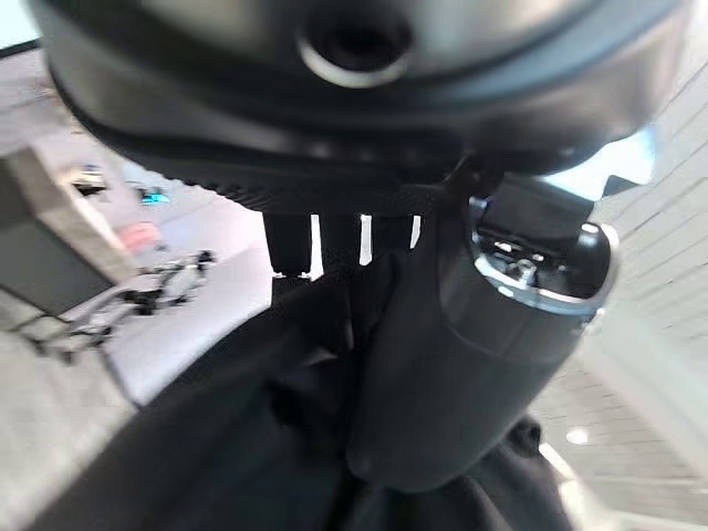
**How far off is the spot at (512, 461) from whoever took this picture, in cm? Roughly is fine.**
That's 9 cm.

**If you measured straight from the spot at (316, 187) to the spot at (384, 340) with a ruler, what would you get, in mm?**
Looks like 38 mm.

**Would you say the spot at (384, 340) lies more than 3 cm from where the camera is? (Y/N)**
Y

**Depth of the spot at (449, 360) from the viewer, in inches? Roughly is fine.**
Depth: 3 in.

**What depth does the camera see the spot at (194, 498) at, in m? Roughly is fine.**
Roughly 0.07 m.

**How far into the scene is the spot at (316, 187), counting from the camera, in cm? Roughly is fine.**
I'd estimate 7 cm.

